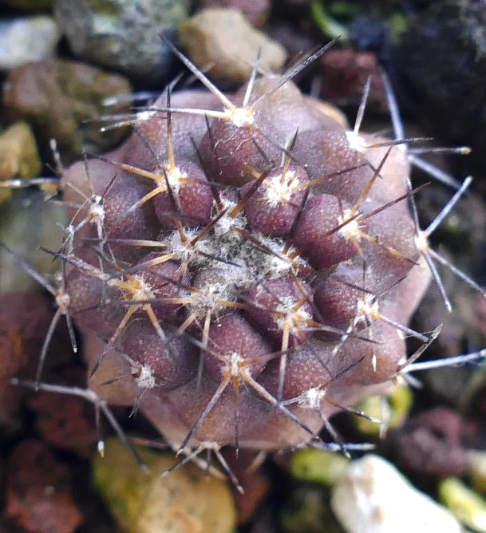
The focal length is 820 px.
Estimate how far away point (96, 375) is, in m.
0.065
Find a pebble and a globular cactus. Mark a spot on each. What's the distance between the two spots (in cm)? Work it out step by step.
Pebble: at (227, 45), depth ~ 7.7 cm
Globular cactus: at (242, 267), depth ~ 5.9 cm
Offset across the image ~ 2.1 cm
Depth offset = 7.7 - 5.9 = 1.8 cm
Distance = sqrt(offset across the image**2 + depth offset**2) = sqrt(2.1**2 + 1.8**2) = 2.8 cm
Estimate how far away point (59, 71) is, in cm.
7.6
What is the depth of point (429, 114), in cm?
8.4
